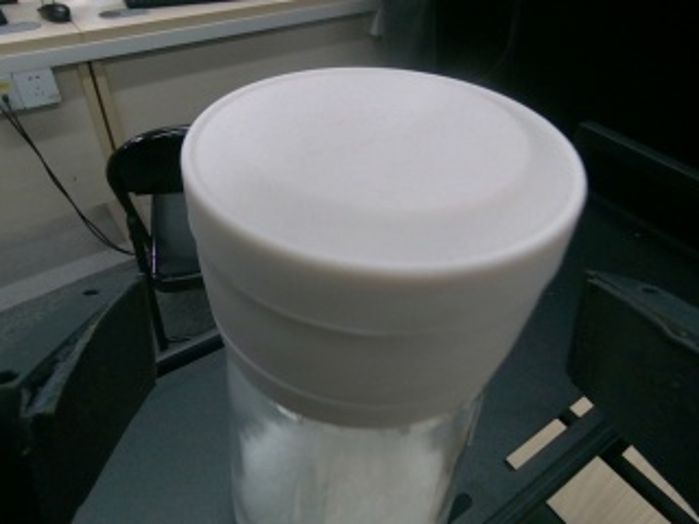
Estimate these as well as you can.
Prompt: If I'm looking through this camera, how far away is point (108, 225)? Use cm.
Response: 196.3 cm, roughly.

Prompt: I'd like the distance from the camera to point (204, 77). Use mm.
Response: 1989 mm or so.

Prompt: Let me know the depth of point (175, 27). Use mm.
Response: Its depth is about 1769 mm.

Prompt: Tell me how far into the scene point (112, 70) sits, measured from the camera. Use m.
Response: 1.744 m or so.

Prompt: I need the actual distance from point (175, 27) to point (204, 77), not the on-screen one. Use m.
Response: Somewhere around 0.250 m.

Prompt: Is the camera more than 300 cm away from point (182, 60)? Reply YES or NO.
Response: NO

